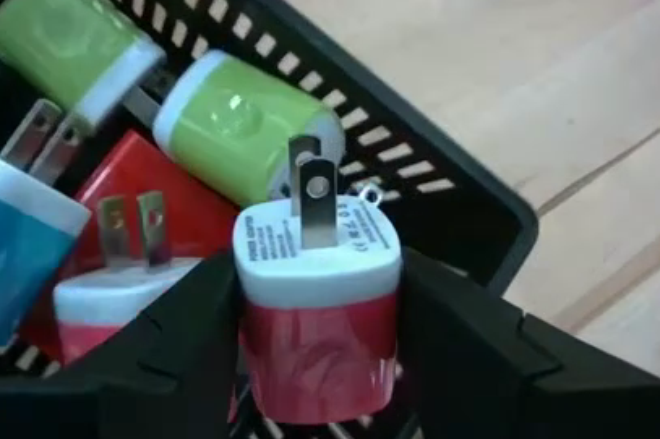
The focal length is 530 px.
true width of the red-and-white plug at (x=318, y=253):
2.6 cm
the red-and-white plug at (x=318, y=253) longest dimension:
5.3 cm
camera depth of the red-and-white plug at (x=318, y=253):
9.2 cm
